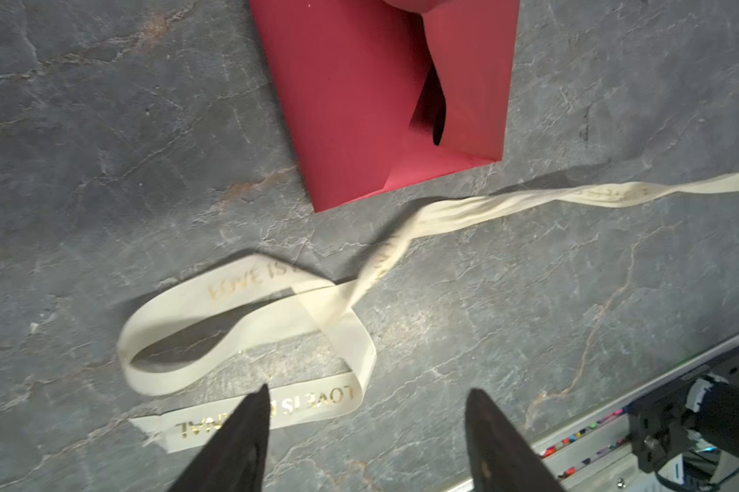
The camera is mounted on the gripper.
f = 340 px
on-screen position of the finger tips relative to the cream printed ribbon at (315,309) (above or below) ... Below
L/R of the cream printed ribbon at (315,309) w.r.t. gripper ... Left
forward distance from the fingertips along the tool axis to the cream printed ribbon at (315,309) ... 12.3 cm
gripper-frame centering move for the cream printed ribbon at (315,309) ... 2.9 cm left, 6.9 cm down
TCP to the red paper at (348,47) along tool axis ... 14.9 cm
